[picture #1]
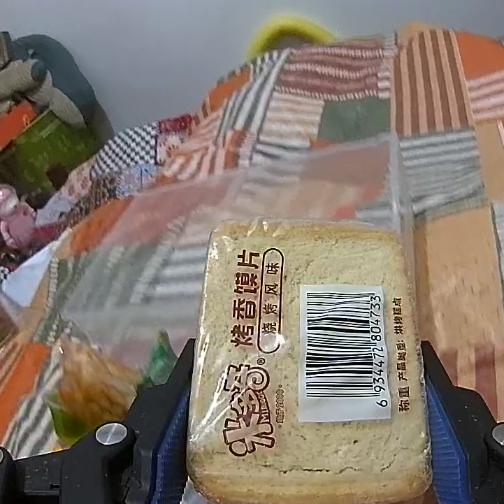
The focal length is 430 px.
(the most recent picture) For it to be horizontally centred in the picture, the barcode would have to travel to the left.
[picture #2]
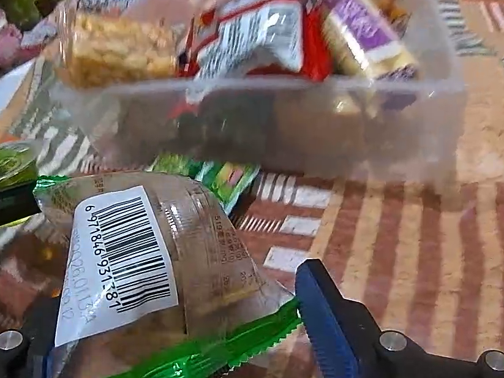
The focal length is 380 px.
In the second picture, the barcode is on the left.
